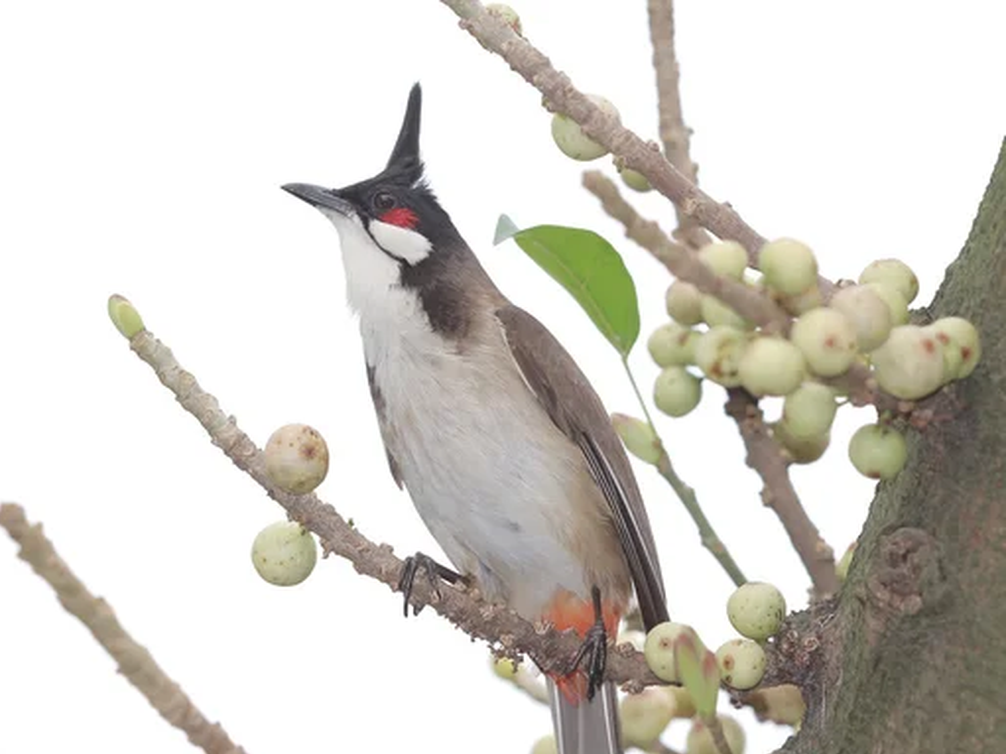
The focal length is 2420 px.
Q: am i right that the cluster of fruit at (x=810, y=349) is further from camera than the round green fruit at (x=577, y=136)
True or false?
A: false
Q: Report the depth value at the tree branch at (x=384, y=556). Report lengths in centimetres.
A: 49.9cm
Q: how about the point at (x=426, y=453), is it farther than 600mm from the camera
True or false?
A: true
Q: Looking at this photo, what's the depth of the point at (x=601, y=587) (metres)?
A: 0.769m
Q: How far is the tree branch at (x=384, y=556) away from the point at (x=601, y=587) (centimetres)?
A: 27.9cm
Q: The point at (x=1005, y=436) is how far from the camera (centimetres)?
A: 45.4cm
